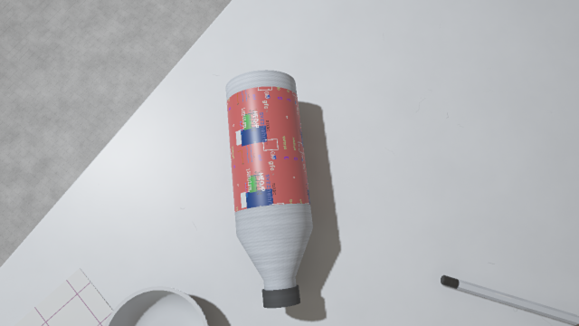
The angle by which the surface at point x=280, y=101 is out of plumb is 59 degrees.
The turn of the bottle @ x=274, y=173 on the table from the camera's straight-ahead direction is 7 degrees.
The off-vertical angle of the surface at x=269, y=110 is 79 degrees.
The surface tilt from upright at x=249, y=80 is 75 degrees.
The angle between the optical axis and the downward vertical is 13 degrees.
